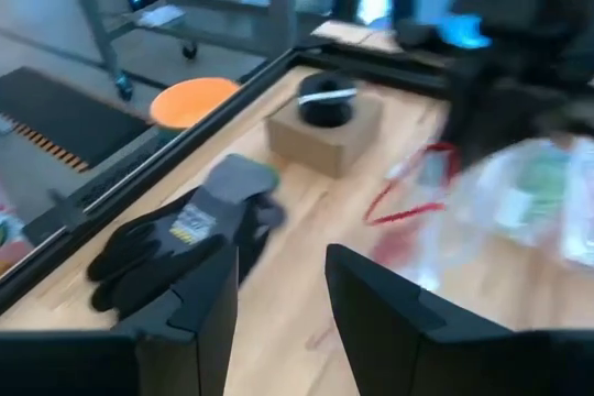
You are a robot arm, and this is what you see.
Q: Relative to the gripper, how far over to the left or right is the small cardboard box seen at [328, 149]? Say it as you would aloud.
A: right: seven centimetres
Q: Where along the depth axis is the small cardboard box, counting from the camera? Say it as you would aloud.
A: forty centimetres
